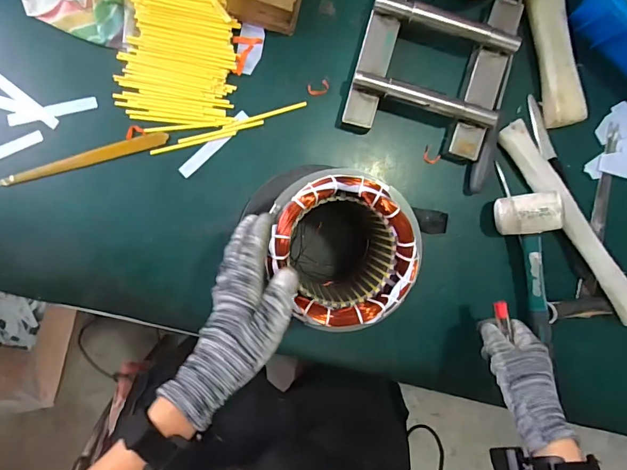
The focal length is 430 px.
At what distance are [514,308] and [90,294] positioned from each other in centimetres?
55.2

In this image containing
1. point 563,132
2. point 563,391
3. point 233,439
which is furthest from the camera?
point 563,391

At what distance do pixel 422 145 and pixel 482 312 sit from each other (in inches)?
9.26

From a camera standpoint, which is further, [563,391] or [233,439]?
[563,391]

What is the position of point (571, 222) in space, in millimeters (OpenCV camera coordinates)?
(325, -14, 559)

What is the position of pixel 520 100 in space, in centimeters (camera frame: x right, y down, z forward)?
(26.2, -17.0, 56.5)

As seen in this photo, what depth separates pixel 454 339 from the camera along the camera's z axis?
0.575m

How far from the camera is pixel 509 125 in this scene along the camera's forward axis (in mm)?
552

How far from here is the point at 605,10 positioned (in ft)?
1.680

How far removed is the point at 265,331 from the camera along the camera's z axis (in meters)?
0.336

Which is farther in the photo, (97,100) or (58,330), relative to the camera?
(58,330)

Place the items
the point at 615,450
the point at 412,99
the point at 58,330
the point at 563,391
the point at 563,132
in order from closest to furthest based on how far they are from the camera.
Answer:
the point at 412,99 < the point at 563,132 < the point at 563,391 < the point at 58,330 < the point at 615,450

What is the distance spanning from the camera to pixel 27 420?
1.117 meters

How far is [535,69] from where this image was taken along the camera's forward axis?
1.839 feet

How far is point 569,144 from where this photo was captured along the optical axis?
57.8 cm

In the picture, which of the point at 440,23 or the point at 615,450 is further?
the point at 615,450

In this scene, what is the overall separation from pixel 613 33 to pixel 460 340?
407 millimetres

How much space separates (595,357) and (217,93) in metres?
0.618

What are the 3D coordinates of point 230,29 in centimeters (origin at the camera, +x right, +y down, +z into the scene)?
(-10.2, -25.2, 52.9)

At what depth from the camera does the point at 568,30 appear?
54.7 cm

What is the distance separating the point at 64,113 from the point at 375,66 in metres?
0.387

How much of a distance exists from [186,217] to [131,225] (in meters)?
0.069

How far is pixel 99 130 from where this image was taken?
0.524 m
